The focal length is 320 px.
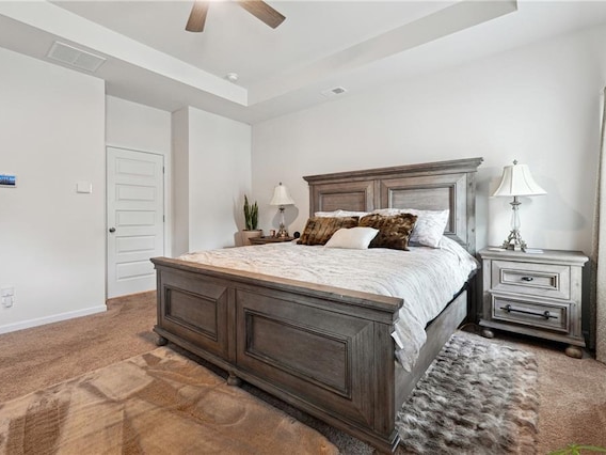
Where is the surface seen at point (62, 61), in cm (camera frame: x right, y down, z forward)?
(-243, -167, 318)

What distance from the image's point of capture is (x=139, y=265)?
445 cm

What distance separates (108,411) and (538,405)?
2.41 metres

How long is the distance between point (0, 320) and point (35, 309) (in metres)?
0.27

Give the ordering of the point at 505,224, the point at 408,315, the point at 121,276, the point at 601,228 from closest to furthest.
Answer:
the point at 408,315 → the point at 601,228 → the point at 505,224 → the point at 121,276

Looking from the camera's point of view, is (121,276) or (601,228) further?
(121,276)

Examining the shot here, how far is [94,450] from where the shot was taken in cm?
148

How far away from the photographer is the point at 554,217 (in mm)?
2855

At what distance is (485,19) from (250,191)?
3823 millimetres

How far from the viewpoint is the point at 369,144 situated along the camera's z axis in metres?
4.01

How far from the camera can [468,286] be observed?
9.94ft

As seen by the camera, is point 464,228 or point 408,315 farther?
point 464,228

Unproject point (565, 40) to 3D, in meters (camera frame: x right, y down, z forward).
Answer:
(2.30, -1.63, 2.80)

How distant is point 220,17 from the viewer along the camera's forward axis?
2893 mm

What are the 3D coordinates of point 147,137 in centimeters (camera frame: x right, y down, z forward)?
(-220, -128, 449)

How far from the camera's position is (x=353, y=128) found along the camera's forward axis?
4.14 meters

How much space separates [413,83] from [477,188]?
140cm

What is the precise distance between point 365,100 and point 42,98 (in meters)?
3.54

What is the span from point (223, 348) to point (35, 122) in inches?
120

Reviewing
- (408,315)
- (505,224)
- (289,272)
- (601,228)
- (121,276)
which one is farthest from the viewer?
(121,276)

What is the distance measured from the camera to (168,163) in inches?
186

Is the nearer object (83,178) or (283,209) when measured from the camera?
(83,178)

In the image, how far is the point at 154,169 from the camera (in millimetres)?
4576
